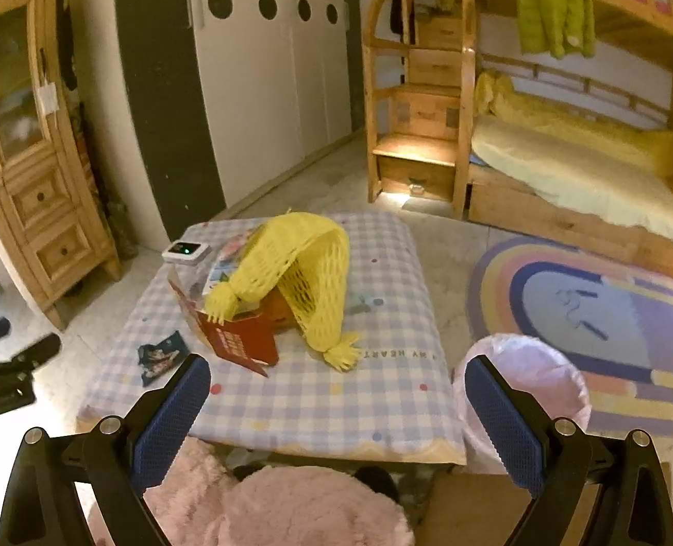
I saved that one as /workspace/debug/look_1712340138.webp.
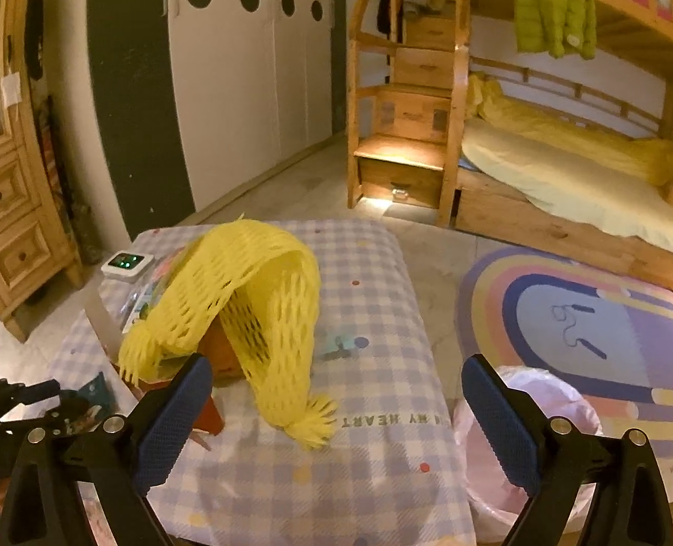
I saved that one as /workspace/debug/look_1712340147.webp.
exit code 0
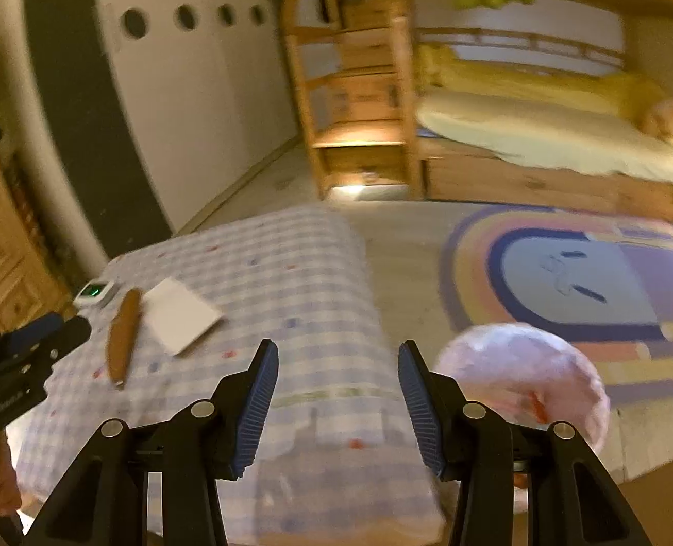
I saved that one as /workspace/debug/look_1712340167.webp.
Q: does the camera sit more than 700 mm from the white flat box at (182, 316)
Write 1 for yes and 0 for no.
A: 0
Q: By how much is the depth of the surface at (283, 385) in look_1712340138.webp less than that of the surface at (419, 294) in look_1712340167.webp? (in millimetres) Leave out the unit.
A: 571
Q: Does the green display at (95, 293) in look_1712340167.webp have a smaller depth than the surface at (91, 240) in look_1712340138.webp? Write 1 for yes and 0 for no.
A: 1
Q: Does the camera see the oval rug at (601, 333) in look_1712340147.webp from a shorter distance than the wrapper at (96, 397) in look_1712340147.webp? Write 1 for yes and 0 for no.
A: 0
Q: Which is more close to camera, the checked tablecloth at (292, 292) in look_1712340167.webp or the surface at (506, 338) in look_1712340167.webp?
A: checked tablecloth at (292, 292) in look_1712340167.webp
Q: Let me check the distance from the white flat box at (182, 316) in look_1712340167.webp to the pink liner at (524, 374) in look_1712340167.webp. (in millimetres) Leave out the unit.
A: 525
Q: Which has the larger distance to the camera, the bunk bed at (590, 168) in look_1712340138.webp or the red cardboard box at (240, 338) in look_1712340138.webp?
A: bunk bed
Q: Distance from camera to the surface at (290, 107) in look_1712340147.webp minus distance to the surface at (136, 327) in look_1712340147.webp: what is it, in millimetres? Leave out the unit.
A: 1626
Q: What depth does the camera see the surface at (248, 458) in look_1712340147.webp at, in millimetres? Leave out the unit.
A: 216
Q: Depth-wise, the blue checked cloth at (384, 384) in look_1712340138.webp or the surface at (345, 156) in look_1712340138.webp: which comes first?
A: blue checked cloth at (384, 384) in look_1712340138.webp
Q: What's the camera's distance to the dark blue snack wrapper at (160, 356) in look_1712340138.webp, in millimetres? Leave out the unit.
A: 360
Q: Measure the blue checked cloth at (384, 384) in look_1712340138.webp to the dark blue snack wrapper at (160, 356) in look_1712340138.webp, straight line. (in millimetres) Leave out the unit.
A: 286
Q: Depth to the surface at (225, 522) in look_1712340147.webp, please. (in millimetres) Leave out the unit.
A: 170
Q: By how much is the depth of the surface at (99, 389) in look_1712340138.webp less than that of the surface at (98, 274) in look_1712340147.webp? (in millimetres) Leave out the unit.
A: 792
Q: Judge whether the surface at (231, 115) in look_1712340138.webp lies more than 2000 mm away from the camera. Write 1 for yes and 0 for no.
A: 0
